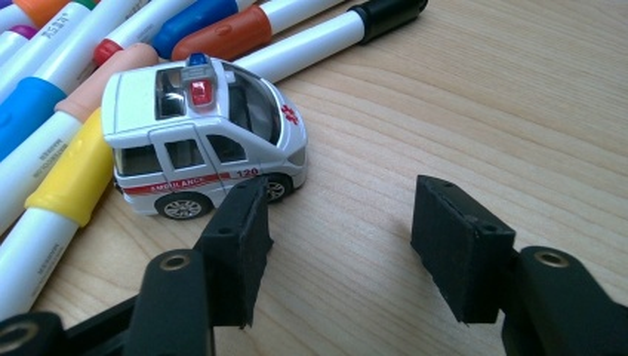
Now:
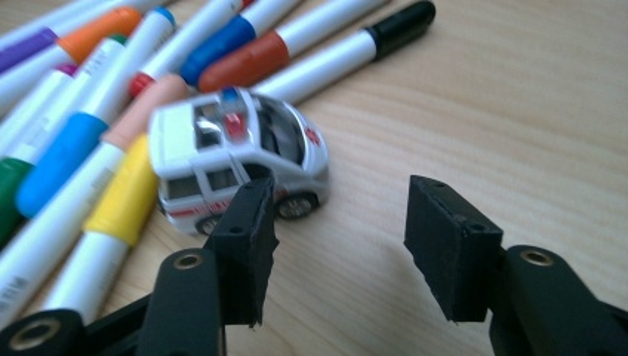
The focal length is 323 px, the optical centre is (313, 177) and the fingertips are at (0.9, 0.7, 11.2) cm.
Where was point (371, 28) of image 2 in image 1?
[360, 7]
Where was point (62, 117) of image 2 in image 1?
[11, 82]
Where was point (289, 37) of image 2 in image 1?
[273, 13]
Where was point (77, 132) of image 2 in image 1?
[28, 99]
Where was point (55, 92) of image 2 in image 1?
[7, 55]
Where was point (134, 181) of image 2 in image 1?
[88, 154]
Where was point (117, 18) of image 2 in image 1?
out of view
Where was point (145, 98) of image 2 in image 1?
[109, 66]
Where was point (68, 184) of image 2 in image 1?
[12, 156]
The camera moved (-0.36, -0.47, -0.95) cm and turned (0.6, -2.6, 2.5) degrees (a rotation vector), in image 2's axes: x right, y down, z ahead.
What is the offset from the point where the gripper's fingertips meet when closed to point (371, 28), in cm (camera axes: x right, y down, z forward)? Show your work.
In image 1: (360, 7)
Lens distortion: small
Without the rotation = (360, 7) rotated by (-0.6, 2.6, -2.5) degrees = (367, 8)
Disparity in y = 8 - 28 = -20 px
Pixels from centre = 8 - 177 = -169 px
Depth = (focal length · move down - pixels from centre · move ahead) / disparity = (323 · (-0.47) - (-169) · (-0.95)) / (-20) = (-151.81 - 160.55) / (-20) = -312.36 / (-20) = 15.6 cm
Right of the camera = (x - centre x) · depth / focal length = (371 - 313) · 15.6 / 323 = 2.8 cm
Down from the camera = (y - centre y) · depth / focal length = (28 - 177) · 15.6 / 323 = -7.2 cm
From the fingertips = (right, down, depth) - fingertips = (2.8, -7.2, 15.6) - (0.9, 0.7, 11.2) = (1.9, -7.9, 4.4) cm
Would the fingertips close on that exact spot? no
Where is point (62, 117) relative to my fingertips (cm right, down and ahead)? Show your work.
In image 1: (11, 82)
Lens distortion: small
Without the rotation = (11, 82) rotated by (-0.6, 2.6, -2.5) degrees = (35, 102)
Disparity in x = 35 - 62 = -27 px
Pixels from centre = 35 - 313 = -278 px
Depth = (focal length · move right - pixels from centre · move ahead) / disparity = (323 · (-0.36) - (-278) · (-0.95)) / (-27) = (-116.28 - 264.1) / (-27) = -380.38 / (-27) = 14.1 cm
Right of the camera = (x - centre x) · depth / focal length = (62 - 313) · 14.1 / 323 = -11.0 cm
Down from the camera = (y - centre y) · depth / focal length = (117 - 177) · 14.1 / 323 = -2.6 cm
From the fingertips = (right, down, depth) - fingertips = (-11.0, -2.6, 14.1) - (0.9, 0.7, 11.2) = (-11.9, -3.3, 2.9) cm
Would the fingertips close on that exact spot? no
